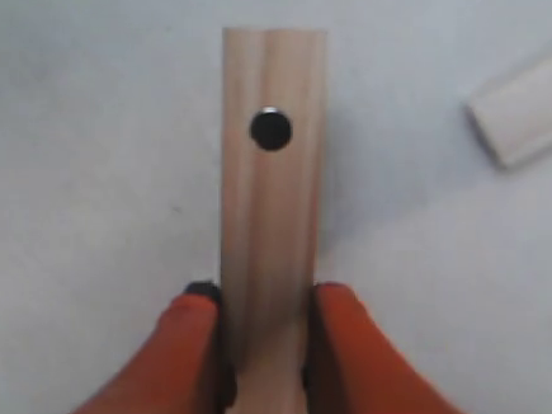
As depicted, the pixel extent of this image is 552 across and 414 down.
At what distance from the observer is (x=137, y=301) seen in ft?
0.520

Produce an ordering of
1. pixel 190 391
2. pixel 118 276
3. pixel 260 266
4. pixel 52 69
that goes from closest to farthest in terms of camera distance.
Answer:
pixel 190 391, pixel 260 266, pixel 52 69, pixel 118 276

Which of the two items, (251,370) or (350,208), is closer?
(251,370)

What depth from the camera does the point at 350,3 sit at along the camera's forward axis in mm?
137

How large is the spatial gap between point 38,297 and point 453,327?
110mm

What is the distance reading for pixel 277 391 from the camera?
0.323 feet

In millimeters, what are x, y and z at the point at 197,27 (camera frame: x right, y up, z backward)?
(-17, 39, -134)

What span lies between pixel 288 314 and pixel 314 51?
4.2 centimetres

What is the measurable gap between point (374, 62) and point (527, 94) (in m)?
0.038

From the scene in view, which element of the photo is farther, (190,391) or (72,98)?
(72,98)

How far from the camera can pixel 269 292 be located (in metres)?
0.111

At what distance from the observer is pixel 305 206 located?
106mm

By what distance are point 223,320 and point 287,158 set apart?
0.031 metres

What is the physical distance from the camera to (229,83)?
0.321ft

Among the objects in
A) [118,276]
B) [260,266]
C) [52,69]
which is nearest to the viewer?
[260,266]

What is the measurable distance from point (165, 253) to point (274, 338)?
0.060 metres

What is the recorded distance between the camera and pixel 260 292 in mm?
111

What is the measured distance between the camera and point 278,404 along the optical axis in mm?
97

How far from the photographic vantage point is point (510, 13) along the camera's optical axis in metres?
0.141

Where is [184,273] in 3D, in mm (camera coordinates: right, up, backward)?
(-23, -17, -158)

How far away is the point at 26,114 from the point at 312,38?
7.6 centimetres

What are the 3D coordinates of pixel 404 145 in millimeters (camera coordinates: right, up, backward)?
(31, 15, -152)

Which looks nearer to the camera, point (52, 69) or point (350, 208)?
point (52, 69)
